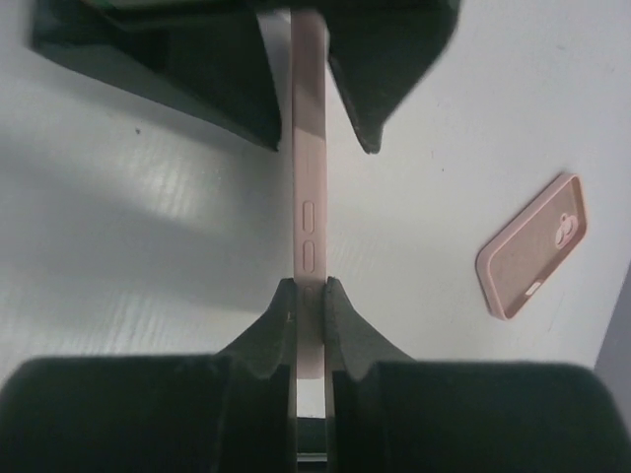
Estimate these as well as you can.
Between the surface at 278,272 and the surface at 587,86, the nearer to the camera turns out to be the surface at 278,272.
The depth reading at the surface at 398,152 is 26 cm.
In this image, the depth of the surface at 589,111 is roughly 37 cm.
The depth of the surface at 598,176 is 40 cm.
